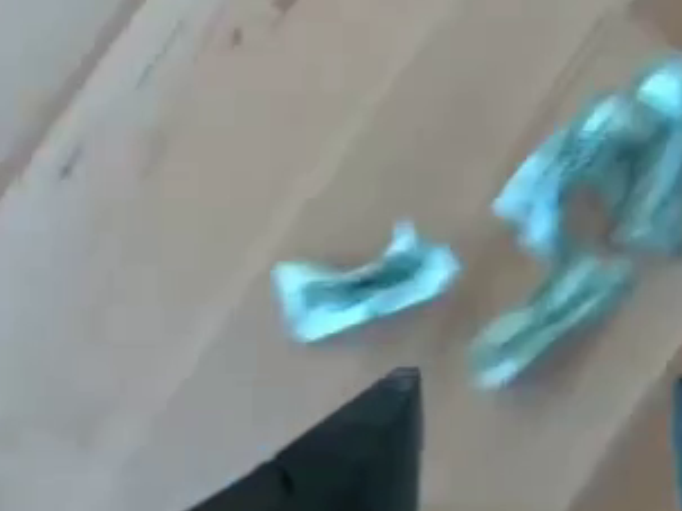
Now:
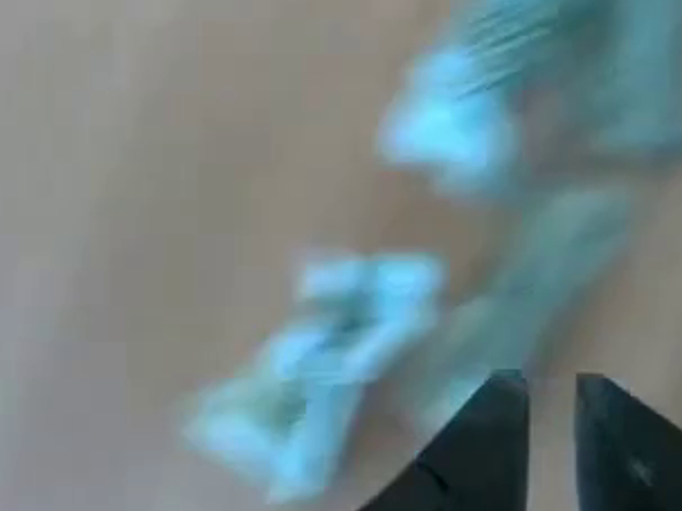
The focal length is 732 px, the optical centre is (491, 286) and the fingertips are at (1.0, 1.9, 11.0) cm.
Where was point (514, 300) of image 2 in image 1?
[543, 317]
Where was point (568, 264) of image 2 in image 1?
[580, 304]
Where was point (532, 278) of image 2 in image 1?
[557, 306]
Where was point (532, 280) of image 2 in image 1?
[556, 308]
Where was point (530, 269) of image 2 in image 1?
[557, 301]
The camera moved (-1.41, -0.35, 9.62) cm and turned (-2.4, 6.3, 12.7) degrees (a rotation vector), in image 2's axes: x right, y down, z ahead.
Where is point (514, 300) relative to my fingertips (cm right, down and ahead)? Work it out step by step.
In image 1: (543, 317)
Lens distortion: small
With the camera's turn undone = (543, 317) rotated by (2.4, -6.3, -12.7) degrees = (465, 283)
Parallax in x = 465 - 514 = -49 px
Pixels from centre = 465 - 491 = -26 px
Depth = (focal length · move right - pixels from centre · move ahead) / parallax = (732 · (-1.41) - (-26) · 9.62) / (-49) = (-1032.12 - (-250.12)) / (-49) = -782 / (-49) = 16.0 cm
Right of the camera = (x - centre x) · depth / focal length = (514 - 491) · 16.0 / 732 = 0.5 cm
Down from the camera = (y - centre y) · depth / focal length = (300 - 286) · 16.0 / 732 = 0.3 cm
From the fingertips = (right, down, depth) - fingertips = (0.5, 0.3, 16.0) - (1.0, 1.9, 11.0) = (-0.5, -1.6, 5.0) cm
Between the fingers? no
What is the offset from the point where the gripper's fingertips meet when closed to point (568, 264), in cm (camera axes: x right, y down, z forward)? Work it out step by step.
In image 1: (580, 304)
Lens distortion: small
With the camera's turn undone = (580, 304) rotated by (2.4, -6.3, -12.7) degrees = (498, 263)
Parallax in x = 498 - 568 = -70 px
Pixels from centre = 498 - 491 = 7 px
Depth = (focal length · move right - pixels from centre · move ahead) / parallax = (732 · (-1.41) - 7 · 9.62) / (-70) = (-1032.12 - 67.34) / (-70) = -1099.46 / (-70) = 15.7 cm
Right of the camera = (x - centre x) · depth / focal length = (568 - 491) · 15.7 / 732 = 1.7 cm
Down from the camera = (y - centre y) · depth / focal length = (264 - 286) · 15.7 / 732 = -0.5 cm
From the fingertips = (right, down, depth) - fingertips = (1.7, -0.5, 15.7) - (1.0, 1.9, 11.0) = (0.7, -2.4, 4.7) cm
Between the fingers? no
